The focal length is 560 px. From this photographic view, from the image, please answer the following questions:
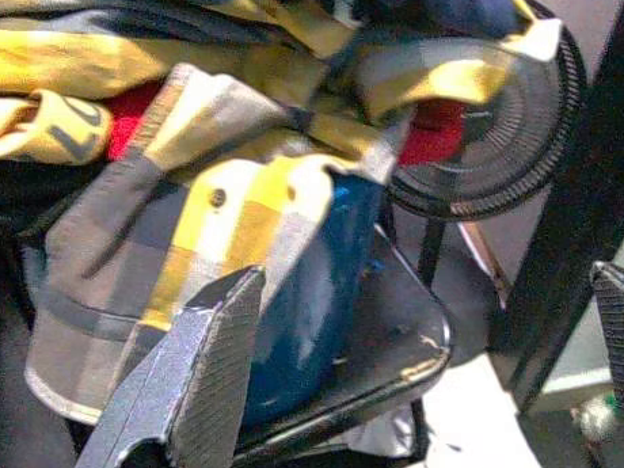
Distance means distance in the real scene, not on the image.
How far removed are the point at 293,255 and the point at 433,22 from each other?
136mm

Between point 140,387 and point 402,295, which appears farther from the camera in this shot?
point 402,295

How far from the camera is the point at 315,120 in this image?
0.987ft

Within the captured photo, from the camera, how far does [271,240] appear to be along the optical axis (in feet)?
0.89

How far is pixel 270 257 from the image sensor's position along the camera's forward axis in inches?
10.73

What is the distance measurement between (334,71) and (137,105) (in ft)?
0.34

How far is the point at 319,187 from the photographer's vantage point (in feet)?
0.90

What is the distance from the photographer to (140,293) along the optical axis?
25.9cm

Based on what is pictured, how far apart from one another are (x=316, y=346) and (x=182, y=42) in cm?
25.6

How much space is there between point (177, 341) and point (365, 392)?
490 millimetres

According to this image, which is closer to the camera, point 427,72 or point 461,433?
point 427,72

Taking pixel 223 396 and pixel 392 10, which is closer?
pixel 223 396

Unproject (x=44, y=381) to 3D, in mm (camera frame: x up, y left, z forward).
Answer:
(-70, 126, 273)

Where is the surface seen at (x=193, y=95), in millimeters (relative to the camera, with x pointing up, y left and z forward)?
(67, 57, 269)

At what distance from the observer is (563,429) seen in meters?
0.90

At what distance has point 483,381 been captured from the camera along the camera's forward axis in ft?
3.02

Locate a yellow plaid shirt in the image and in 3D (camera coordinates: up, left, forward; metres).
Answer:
(231,202), at (0.015, 0.039, 0.271)

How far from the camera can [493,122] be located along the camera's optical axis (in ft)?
2.58
